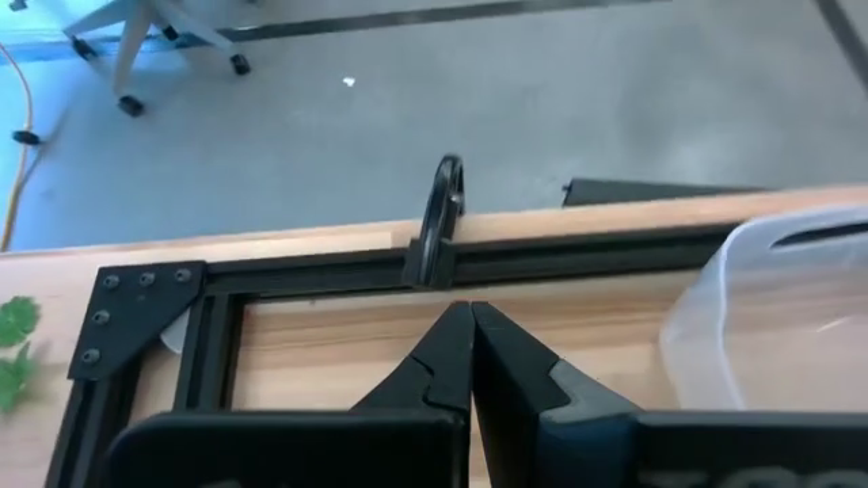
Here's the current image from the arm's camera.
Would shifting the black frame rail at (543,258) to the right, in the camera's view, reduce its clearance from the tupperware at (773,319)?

yes

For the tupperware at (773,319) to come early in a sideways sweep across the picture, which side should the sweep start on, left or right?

right

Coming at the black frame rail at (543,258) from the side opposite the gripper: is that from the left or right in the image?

right

